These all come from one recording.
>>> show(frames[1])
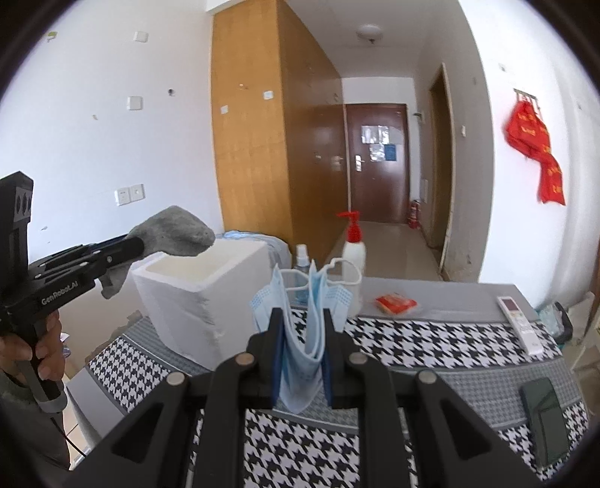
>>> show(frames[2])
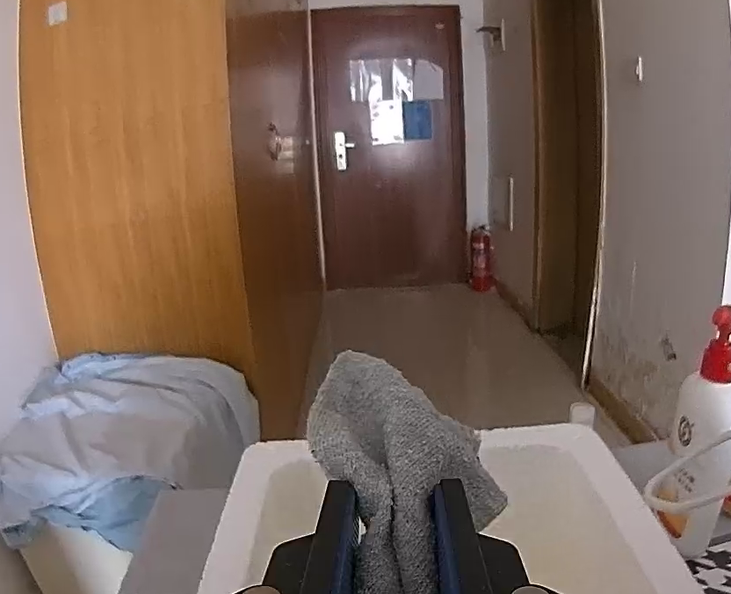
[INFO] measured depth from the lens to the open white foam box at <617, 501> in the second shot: 0.193 metres
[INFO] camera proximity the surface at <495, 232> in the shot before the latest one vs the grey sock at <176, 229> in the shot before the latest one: the grey sock at <176, 229> in the shot before the latest one
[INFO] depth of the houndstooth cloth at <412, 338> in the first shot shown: 0.346 metres
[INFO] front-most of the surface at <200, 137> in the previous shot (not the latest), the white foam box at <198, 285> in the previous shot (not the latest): the white foam box at <198, 285> in the previous shot (not the latest)
